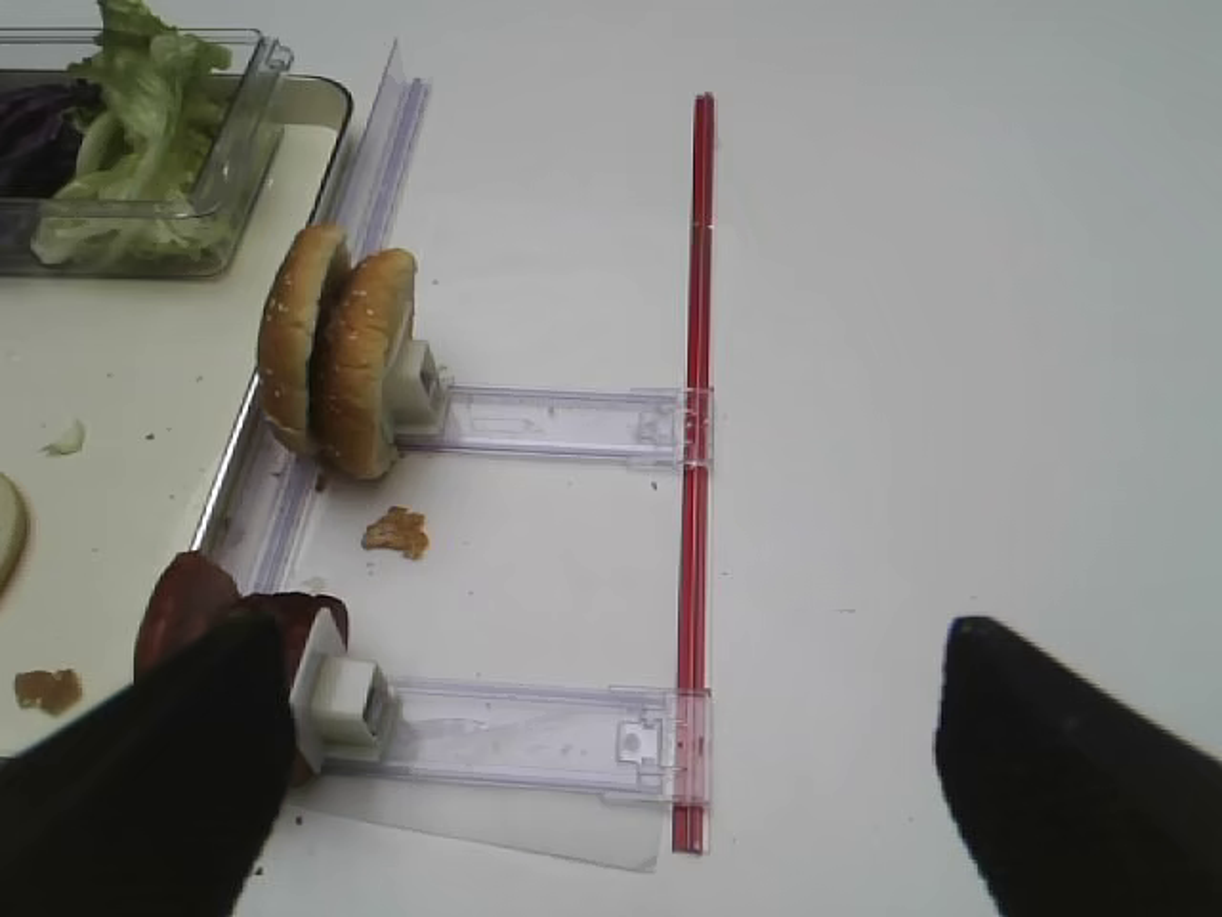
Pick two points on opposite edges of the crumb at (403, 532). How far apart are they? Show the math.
Physical span ~ 2.3 cm
Opposite edges: (370, 525), (426, 537)
Apparent span = sqrt((426 - 370)**2 + (537 - 525)**2) = 57 px
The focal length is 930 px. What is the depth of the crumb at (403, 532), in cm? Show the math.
Depth = focal length * physical span / apparent span = 930 * 2.3 / 57 = 37.5 cm
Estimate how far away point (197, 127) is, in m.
0.464
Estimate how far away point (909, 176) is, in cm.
49.0
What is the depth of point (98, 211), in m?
0.426
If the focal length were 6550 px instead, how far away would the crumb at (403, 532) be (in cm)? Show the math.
Depth = focal length * physical span / apparent span = 6550 * 2.3 / 57 = 264.3 cm
